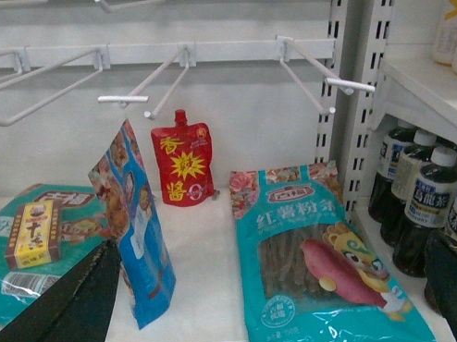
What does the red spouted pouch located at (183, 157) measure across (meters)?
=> 0.095 meters
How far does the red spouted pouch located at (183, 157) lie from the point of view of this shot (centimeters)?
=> 63.6 centimeters
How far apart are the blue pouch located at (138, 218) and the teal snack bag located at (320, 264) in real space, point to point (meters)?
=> 0.231 meters
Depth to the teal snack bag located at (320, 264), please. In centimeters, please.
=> 47.0 centimeters
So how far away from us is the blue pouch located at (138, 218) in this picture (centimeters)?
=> 42.7 centimeters
